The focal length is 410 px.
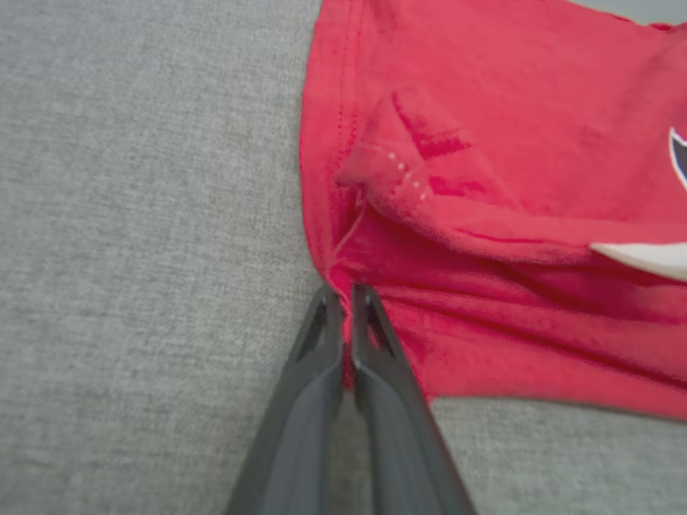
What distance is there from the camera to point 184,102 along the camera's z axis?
0.393 ft

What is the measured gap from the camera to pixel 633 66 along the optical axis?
0.175 meters

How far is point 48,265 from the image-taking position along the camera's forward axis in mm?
89

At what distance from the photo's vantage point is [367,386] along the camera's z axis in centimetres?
7.5

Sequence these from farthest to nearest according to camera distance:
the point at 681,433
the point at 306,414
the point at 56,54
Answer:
the point at 56,54 > the point at 681,433 > the point at 306,414

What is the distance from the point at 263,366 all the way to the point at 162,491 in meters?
0.029

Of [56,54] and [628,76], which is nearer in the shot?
[56,54]

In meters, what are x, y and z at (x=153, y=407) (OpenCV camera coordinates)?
(-0.037, 0.030, 0.080)

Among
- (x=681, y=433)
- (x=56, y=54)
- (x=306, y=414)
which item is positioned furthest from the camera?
(x=56, y=54)

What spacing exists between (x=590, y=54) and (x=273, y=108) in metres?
0.146

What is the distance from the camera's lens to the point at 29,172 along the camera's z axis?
0.325ft

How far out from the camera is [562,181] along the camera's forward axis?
0.129 metres

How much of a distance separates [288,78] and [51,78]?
0.222ft

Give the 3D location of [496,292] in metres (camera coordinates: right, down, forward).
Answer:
(0.039, 0.009, 0.102)

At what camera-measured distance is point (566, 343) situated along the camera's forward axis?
10.0cm

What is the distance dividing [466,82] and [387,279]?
0.286 ft

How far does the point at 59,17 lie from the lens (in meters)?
0.130

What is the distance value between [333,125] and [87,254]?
0.073 meters

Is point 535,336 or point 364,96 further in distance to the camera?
point 364,96

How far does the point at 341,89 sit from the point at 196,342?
8.9cm

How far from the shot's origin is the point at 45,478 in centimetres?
7.2

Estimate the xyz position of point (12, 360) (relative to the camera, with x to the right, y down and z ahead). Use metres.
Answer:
(-0.065, 0.020, 0.079)

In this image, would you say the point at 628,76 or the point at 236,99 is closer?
the point at 236,99
